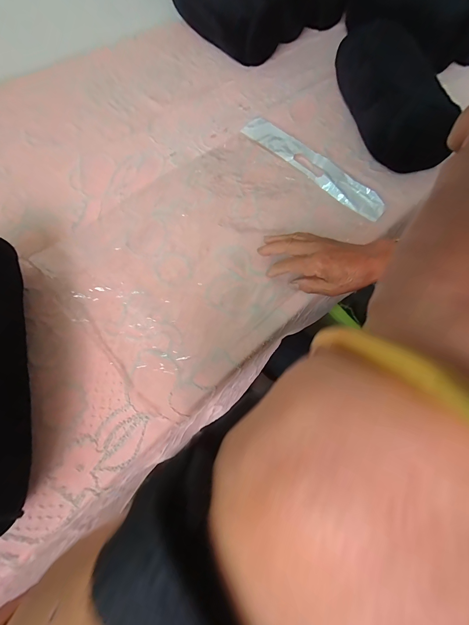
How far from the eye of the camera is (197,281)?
411 millimetres

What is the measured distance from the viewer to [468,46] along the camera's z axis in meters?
0.774

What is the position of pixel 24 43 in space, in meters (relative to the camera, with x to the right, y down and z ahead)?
(-0.496, -0.638, 0.675)

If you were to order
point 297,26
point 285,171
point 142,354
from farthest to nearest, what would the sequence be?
point 297,26 → point 285,171 → point 142,354

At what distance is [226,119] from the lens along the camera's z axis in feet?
1.882

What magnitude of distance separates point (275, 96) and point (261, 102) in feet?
0.117

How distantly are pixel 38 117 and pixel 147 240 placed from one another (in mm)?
380

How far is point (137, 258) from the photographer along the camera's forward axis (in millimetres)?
417

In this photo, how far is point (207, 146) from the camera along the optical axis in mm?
539

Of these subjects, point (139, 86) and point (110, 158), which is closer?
point (110, 158)

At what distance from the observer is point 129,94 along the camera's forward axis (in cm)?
59.8

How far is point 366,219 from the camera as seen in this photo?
0.465 m

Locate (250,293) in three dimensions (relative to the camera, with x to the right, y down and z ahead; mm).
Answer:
(22, -27, 408)

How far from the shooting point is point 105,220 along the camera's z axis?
1.485 feet

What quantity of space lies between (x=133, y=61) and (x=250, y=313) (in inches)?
27.07

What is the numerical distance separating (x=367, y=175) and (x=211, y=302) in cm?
37.6

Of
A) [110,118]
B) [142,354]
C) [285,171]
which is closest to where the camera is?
[142,354]

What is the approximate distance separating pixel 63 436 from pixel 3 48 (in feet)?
2.952

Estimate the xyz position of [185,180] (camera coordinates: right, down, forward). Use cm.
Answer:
(-8.6, -22.9, 49.5)

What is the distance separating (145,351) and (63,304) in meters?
0.128

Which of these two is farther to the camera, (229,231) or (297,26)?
(297,26)

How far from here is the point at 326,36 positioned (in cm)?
72.9

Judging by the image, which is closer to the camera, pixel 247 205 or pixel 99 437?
pixel 99 437
